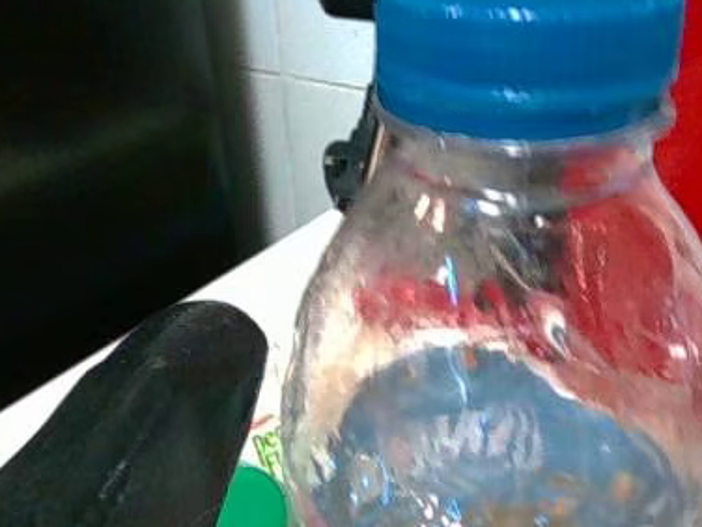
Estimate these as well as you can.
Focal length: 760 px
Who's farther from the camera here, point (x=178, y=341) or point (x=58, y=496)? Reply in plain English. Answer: Between point (x=178, y=341) and point (x=58, y=496), the object deeper in the scene is point (x=178, y=341).
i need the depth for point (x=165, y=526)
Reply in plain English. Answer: The distance from the camera to point (x=165, y=526) comes out to 7.4 cm.
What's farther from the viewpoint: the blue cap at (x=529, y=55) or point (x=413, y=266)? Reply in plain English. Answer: Of the pair the blue cap at (x=529, y=55) and point (x=413, y=266), the one farther out is point (x=413, y=266).
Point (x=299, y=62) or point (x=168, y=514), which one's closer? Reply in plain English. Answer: From the camera's viewpoint, the closer of point (x=168, y=514) and point (x=299, y=62) is point (x=168, y=514).
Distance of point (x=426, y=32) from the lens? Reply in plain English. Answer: The camera depth at point (x=426, y=32) is 7.3 cm.
